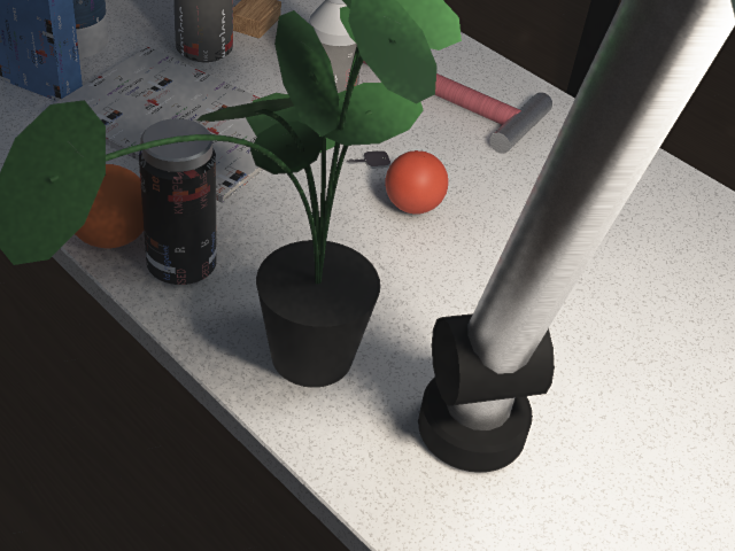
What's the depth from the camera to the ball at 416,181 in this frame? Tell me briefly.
It's roughly 3.5 ft from the lens.
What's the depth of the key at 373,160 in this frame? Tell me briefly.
It's roughly 3.8 ft from the lens.
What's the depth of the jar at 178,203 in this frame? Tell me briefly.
It's roughly 3.0 ft from the lens.
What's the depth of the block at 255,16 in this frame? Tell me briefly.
It's roughly 4.3 ft from the lens.
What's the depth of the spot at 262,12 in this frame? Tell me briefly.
It's roughly 4.4 ft from the lens.
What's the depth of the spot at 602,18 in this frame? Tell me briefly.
It's roughly 7.6 ft from the lens.
